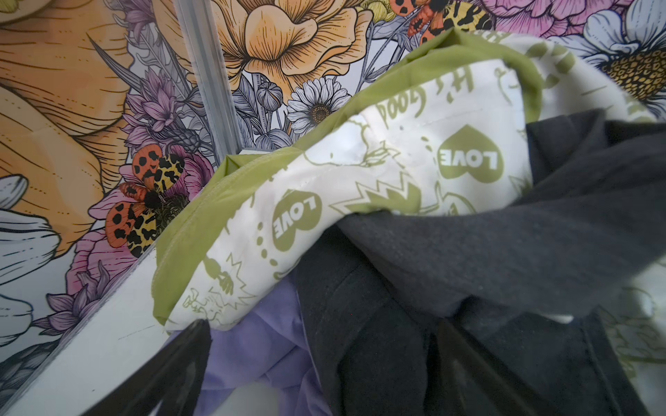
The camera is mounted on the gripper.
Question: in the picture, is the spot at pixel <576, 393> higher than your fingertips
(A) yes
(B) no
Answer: B

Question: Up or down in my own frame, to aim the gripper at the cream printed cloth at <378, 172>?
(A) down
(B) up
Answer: B

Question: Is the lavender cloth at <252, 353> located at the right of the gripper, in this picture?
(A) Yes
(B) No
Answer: B

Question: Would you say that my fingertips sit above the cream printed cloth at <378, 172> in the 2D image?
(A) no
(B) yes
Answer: A

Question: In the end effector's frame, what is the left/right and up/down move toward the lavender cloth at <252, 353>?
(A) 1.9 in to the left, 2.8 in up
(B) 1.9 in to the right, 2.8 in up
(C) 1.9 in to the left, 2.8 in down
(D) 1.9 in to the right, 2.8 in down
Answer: C

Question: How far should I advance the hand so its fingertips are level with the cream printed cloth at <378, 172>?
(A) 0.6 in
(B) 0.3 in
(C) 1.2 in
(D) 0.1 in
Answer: C

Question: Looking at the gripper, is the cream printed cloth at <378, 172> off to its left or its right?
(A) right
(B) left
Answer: A

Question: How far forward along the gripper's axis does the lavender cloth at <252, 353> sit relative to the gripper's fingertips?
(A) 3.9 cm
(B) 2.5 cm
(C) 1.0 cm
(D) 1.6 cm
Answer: A

